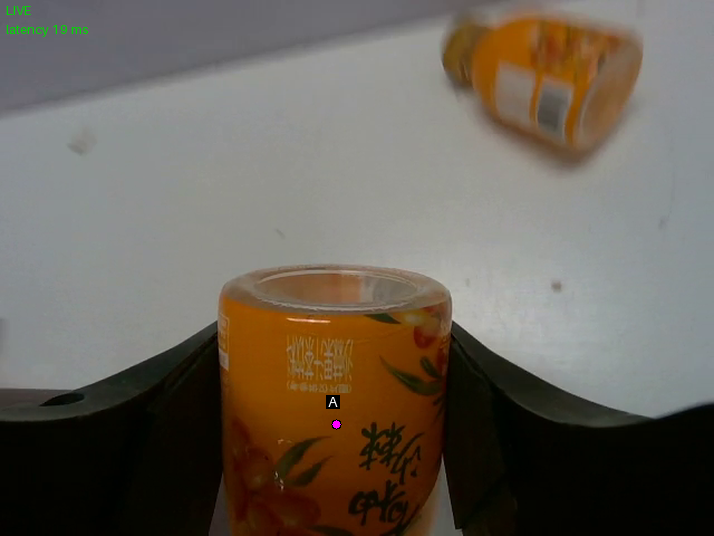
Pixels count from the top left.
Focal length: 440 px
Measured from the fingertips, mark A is 5.9 centimeters away.
